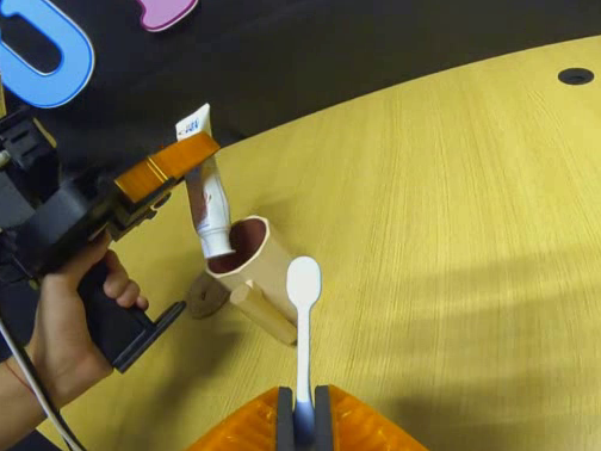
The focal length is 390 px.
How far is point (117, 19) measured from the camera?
52.4 centimetres

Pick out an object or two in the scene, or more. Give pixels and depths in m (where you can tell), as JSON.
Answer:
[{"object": "desktop", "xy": [547, 239], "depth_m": 0.277}, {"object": "cup", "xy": [255, 263], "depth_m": 0.324}, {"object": "toothbrush", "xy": [303, 322]}, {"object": "tube", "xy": [208, 197]}]

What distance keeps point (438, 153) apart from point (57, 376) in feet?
1.52

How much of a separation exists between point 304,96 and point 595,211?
1.746 feet

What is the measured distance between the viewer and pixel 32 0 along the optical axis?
46.3 centimetres

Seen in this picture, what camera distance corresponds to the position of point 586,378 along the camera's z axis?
0.18m

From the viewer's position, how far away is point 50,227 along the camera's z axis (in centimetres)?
19.8

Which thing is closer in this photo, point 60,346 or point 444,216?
point 60,346

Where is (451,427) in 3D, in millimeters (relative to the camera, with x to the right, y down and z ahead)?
(104, 156, 214)

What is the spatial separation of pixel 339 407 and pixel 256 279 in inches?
8.35

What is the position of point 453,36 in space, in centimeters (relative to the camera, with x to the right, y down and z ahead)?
(24.0, -33.4, 49.8)

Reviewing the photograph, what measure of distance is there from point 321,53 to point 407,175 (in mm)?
300

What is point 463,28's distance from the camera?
18.87 inches

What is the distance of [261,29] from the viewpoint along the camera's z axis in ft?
1.77

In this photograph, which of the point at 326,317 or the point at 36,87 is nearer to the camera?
the point at 326,317

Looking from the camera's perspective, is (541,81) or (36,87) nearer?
(541,81)

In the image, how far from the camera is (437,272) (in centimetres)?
32.0

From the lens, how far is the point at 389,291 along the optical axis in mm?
334
